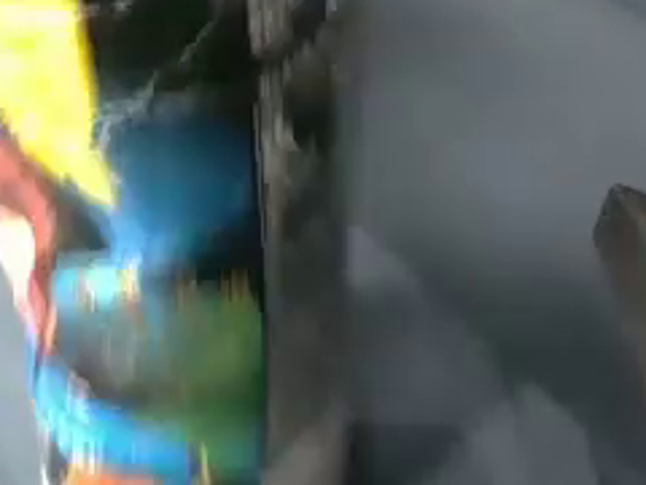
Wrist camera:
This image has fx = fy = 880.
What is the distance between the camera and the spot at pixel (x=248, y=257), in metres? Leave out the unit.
0.119
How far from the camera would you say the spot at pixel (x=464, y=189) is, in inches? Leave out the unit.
11.8
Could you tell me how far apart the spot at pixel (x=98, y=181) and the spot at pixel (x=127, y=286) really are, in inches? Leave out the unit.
0.7
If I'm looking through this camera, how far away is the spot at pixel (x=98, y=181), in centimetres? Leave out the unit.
10.5
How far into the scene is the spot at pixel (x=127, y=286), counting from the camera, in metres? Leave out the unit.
0.117
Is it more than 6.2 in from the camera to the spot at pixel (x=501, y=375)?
yep
